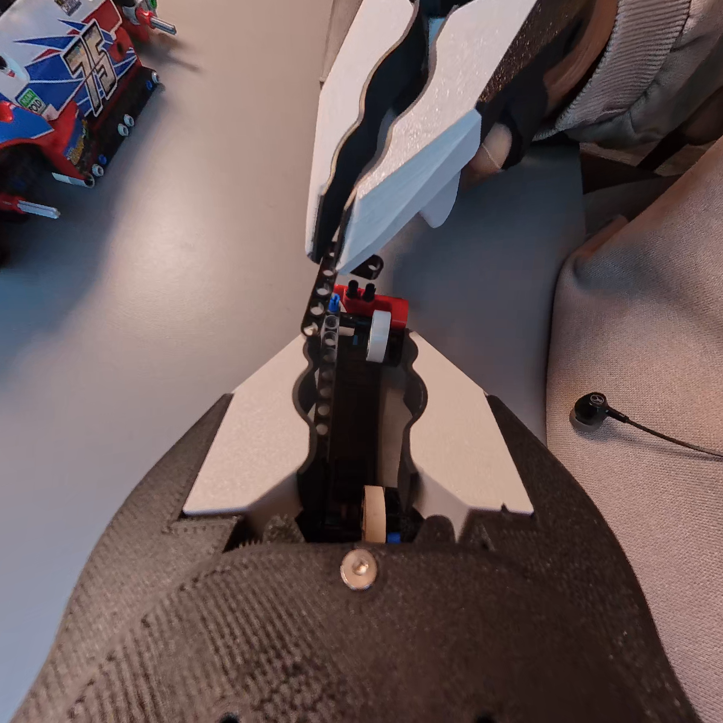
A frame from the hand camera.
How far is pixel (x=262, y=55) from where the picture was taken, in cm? About 21.7cm.
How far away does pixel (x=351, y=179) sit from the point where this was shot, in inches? Somewhere near 4.6in.
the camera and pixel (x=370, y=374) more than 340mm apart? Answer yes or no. No
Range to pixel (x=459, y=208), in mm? 202mm.
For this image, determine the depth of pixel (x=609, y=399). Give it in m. 0.139m.
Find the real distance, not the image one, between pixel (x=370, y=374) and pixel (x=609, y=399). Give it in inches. Roughly 4.3in in a straight line.
